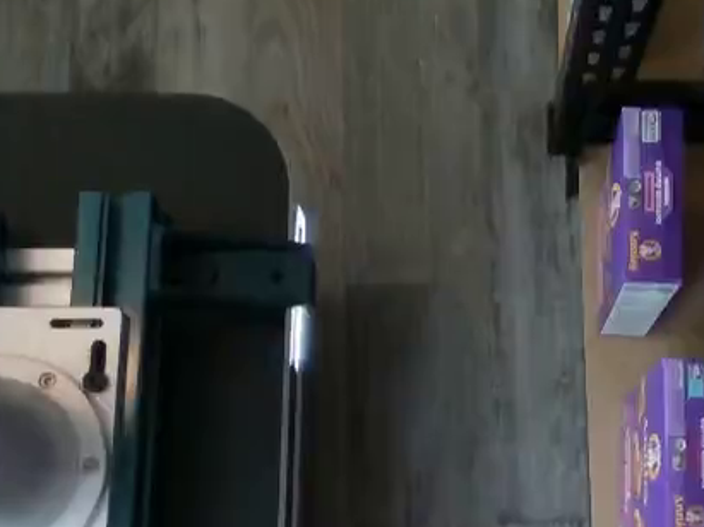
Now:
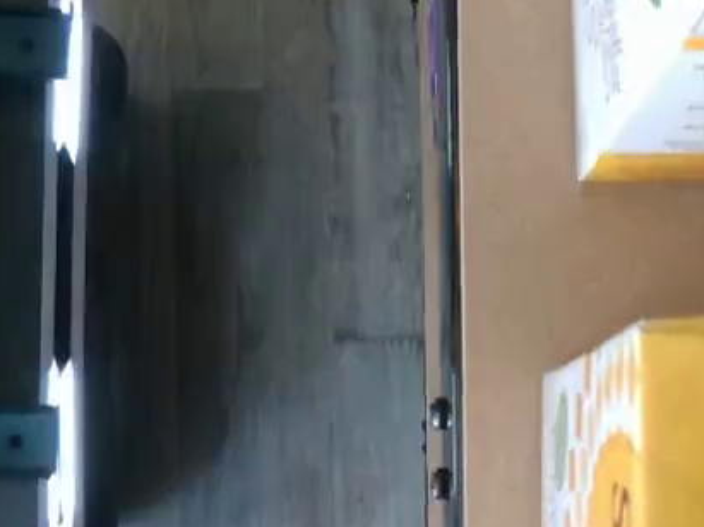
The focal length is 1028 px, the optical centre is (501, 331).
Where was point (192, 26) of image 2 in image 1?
[365, 226]
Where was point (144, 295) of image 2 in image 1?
[318, 479]
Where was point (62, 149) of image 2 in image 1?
[292, 366]
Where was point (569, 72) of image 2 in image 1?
out of view
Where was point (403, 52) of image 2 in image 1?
[559, 245]
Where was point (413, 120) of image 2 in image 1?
[570, 309]
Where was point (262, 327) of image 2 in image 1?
[429, 511]
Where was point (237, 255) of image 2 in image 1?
[404, 440]
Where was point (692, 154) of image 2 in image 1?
out of view
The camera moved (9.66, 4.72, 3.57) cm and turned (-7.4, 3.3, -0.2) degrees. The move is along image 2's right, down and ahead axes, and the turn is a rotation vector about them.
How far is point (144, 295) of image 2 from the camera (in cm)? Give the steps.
Same point in image 1: (318, 479)
Lens distortion: small
Corrected for the turn = (318, 479) rotated by (7.4, -3.3, 0.2) degrees = (258, 345)
Disparity in x = 258 - 144 = 114 px
Pixels from centre = 258 - 501 = -243 px
Depth = (focal length * move right - pixels from centre * move ahead) / disparity = (1028 * 9.66 - (-243) * 3.57) / 114 = (9930.48 - (-867.51)) / 114 = 10797.99 / 114 = 94.7 cm
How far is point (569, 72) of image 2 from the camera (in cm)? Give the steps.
Same point in image 1: out of view, so can't triangulate
Depth by eye ≈ 26.0 cm
